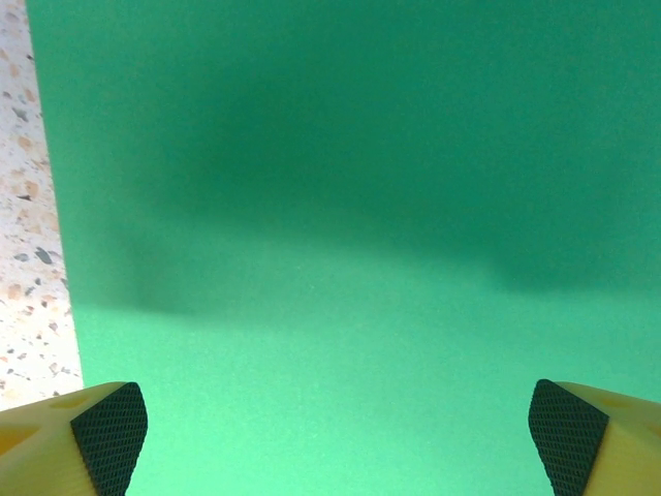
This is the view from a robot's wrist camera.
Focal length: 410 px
The axial distance from the jaws to the green sheet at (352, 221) is 3.3 centimetres.
Lining up the fingers on the green sheet means moving them 0.4 centimetres to the right and 3.1 centimetres up.
